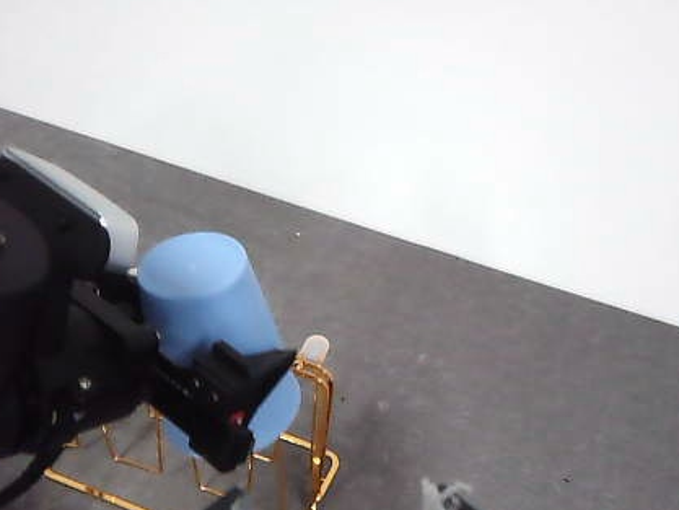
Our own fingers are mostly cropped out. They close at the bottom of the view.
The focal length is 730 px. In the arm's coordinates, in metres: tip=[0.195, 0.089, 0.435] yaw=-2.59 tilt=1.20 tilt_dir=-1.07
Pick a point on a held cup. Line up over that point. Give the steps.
Held cup: pixel (210, 323)
Where the gripper would land: below the picture
Offset right in the picture ≈ -0.047 m
Offset up in the picture ≈ 0.171 m
Picture right, in the arm's axes = (cos(yaw), sin(yaw)) = (cos(-2.59), sin(-2.59)) = (-0.852, -0.524)
Picture up, in the arm's axes = (-sin(yaw), cos(yaw)) = (0.524, -0.852)
Move = offset right * picture right + offset up * picture up = -0.047 * (-0.852, -0.524) + 0.171 * (0.524, -0.852) = (0.130, -0.121) m
Target = tip + move = (0.195, 0.089) + (0.130, -0.121) = (0.325, -0.032) m
Distance to move = sqrt(0.130^2 + (-0.121)^2) = 0.178 m
Lined up before the move (within 0.02 m)? 0.178 >= 0.02, so no
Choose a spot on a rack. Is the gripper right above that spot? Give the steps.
Rack: pixel (315, 447)
Where the gripper would land: below the picture
Offset right in the picture ≈ 0.020 m
Offset up in the picture ≈ 0.279 m
Picture right, in the arm's axes = (cos(yaw), sin(yaw)) = (cos(-2.59), sin(-2.59)) = (-0.852, -0.524)
Picture up, in the arm's axes = (-sin(yaw), cos(yaw)) = (0.524, -0.852)
Move = offset right * picture right + offset up * picture up = 0.020 * (-0.852, -0.524) + 0.279 * (0.524, -0.852) = (0.129, -0.248) m
Target = tip + move = (0.195, 0.089) + (0.129, -0.248) = (0.324, -0.159) m
Distance to move = sqrt(0.129^2 + (-0.248)^2) = 0.280 m
Lined up (within 0.02 m)? 0.280 >= 0.02, so no
